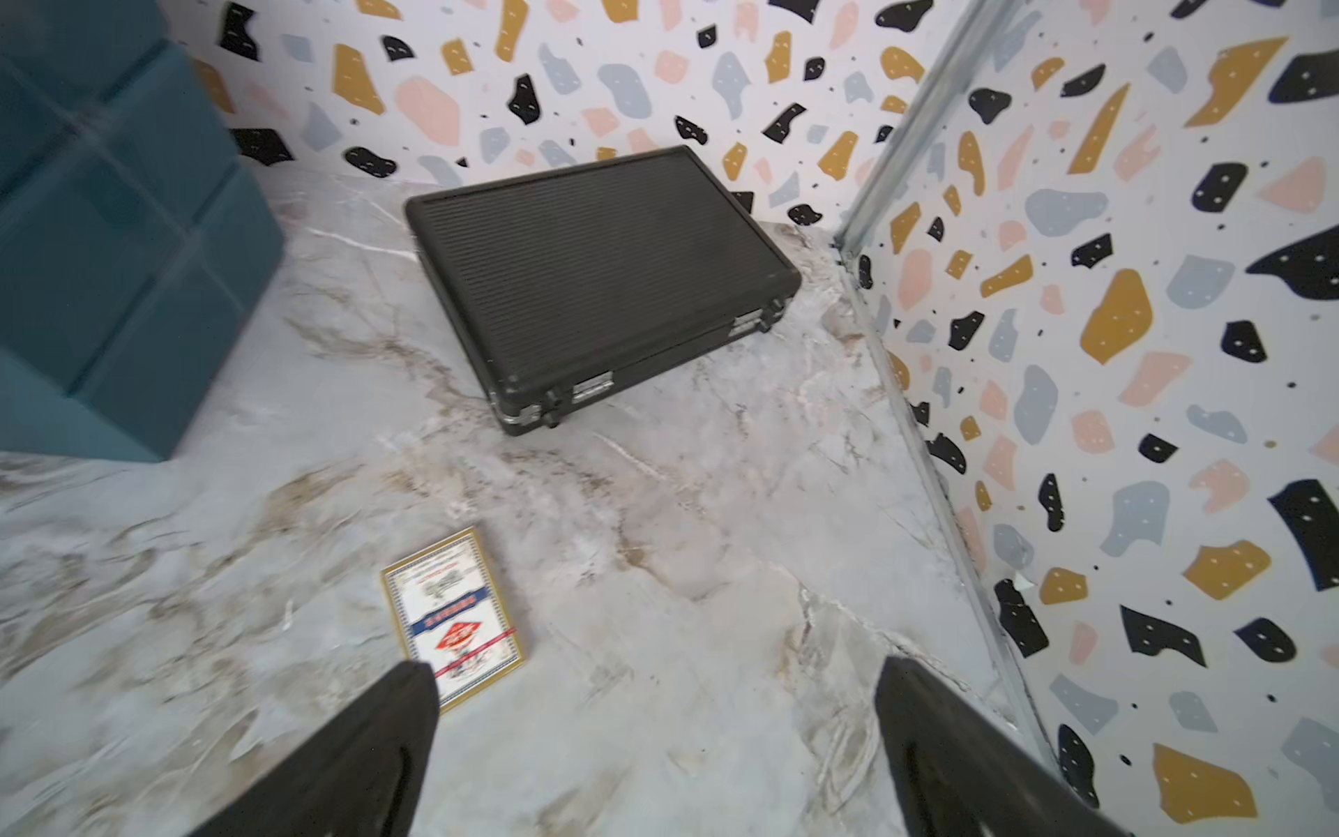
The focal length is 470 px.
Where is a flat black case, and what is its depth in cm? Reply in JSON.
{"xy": [602, 284], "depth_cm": 38.1}
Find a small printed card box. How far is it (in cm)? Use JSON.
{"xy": [453, 614], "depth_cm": 28.5}
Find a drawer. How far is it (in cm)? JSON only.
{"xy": [108, 252], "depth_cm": 24.2}
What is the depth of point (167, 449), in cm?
30.6
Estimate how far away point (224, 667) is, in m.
0.264
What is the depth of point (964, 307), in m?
0.470
